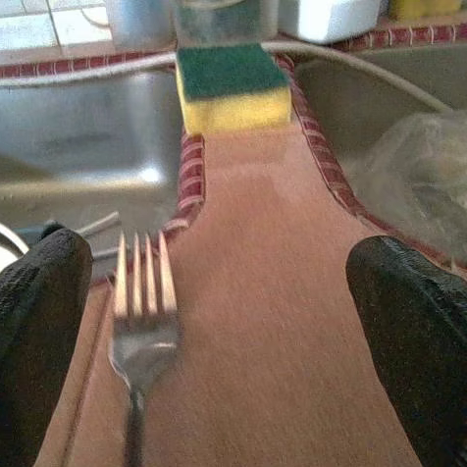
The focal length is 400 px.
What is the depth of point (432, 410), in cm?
6.9
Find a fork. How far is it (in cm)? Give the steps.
Pixel: (143, 343)
Endpoints: (110, 348), (175, 353)
Size in pixels = √((175 − 110)² + (353 − 348)²) = 65 px
True size ≈ 2.3 cm
Distance from the camera = focal length × true size / size in pixels = 400 × 2.3 / 65 = 14.2 cm
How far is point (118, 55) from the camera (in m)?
0.413
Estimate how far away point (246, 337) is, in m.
0.134
